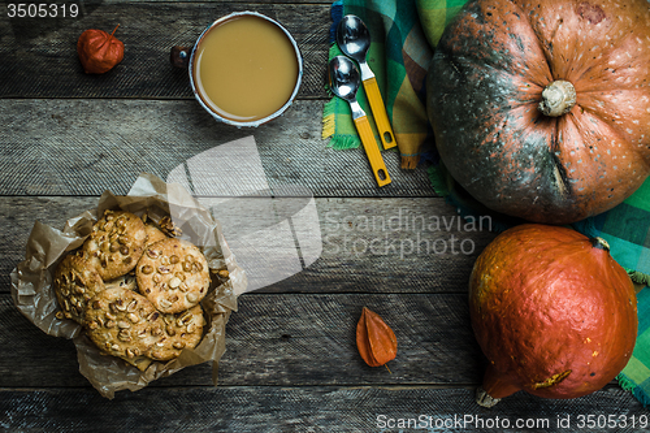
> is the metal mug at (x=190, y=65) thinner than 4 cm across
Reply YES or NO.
NO
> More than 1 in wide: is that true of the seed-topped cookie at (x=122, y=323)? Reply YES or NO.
YES
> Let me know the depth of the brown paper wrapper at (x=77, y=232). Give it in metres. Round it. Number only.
0.43
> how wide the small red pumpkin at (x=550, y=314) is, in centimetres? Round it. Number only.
14
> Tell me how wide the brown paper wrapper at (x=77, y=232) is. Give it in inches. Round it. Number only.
7
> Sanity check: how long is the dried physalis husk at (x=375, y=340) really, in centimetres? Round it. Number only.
6
